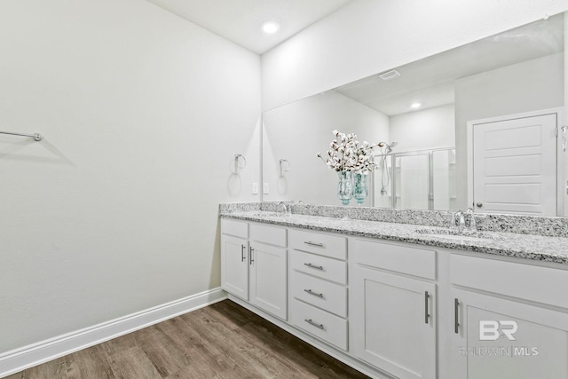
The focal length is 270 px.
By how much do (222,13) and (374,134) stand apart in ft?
5.37

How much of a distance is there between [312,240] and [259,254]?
576 mm

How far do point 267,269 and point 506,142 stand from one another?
1.70 meters

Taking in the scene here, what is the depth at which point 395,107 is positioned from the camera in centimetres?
193

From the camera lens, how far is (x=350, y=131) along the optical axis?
7.11 ft

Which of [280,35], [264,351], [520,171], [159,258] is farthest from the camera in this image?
[280,35]

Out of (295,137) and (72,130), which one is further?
(295,137)

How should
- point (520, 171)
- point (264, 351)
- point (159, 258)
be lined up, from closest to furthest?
point (520, 171)
point (264, 351)
point (159, 258)

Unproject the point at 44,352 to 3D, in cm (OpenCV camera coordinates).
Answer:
(-148, 101, 164)

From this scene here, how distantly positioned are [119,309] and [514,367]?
7.55ft

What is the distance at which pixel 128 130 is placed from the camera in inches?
78.5

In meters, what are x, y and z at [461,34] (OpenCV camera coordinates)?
(1.07, -0.93, 1.59)

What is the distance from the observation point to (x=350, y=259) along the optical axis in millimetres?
1508

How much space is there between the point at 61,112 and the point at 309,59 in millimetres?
1948

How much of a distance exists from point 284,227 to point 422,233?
0.88 meters

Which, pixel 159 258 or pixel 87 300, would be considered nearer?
pixel 87 300

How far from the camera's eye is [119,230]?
196 centimetres

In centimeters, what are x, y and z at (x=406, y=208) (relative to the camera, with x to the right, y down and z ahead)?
(85, 13, 184)

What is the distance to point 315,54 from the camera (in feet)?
7.82

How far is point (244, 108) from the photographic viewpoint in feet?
9.09

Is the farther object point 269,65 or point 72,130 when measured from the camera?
point 269,65

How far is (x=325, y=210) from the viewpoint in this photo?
2.32m

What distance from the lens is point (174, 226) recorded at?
2.24 meters
